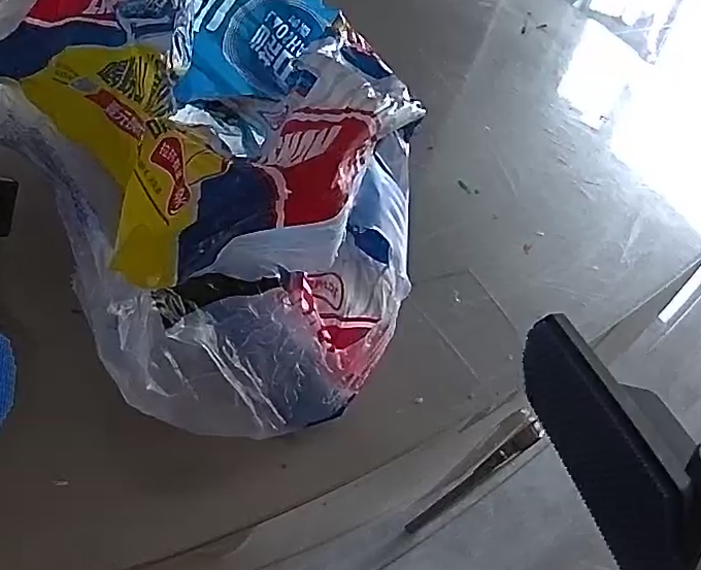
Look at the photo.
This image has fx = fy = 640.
### Compute the depth of pixel (48, 430) in camera coordinates. Answer in inches.
About 7.2 in.

### What depth would a depth sensor at the camera report for pixel (164, 378), in inches?
About 6.7 in.

### I'm trying to tell which is farther from the camera, pixel (372, 436) or pixel (481, 563).
Pixel (481, 563).

### distance from camera to pixel (642, 13), in inches?
About 80.9 in.

